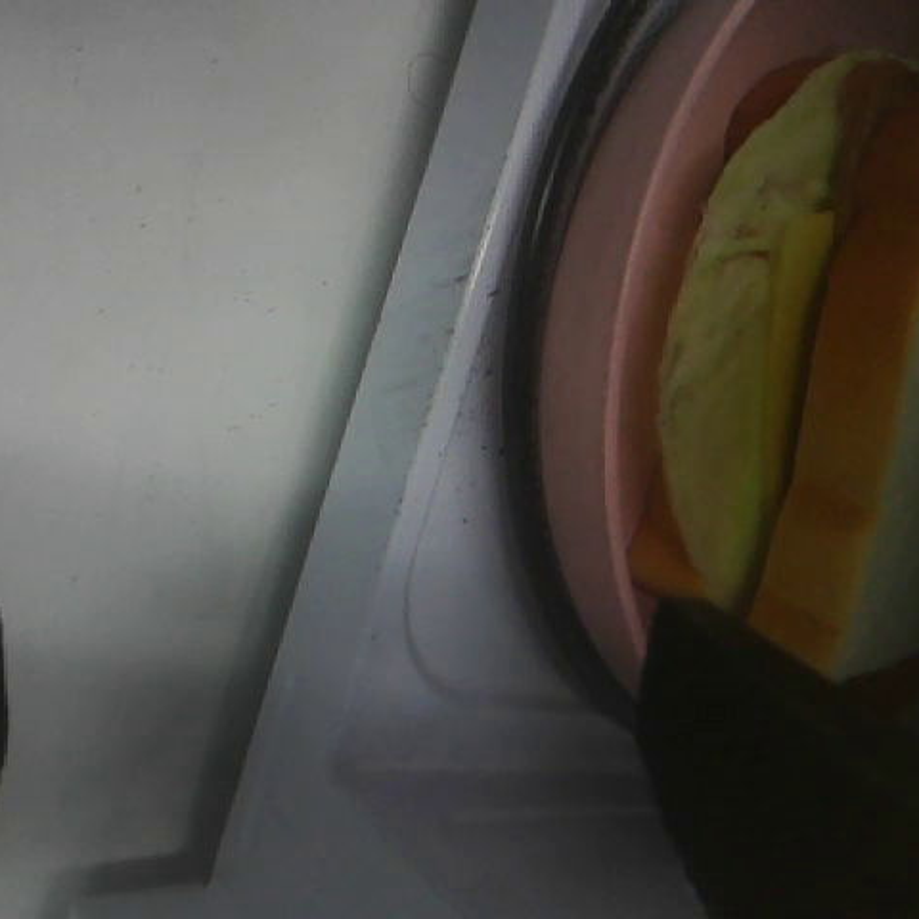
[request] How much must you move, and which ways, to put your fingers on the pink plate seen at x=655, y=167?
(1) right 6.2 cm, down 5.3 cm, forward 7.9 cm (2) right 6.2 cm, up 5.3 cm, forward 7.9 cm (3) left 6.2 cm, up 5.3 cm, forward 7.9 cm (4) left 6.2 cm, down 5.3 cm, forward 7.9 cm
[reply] 2
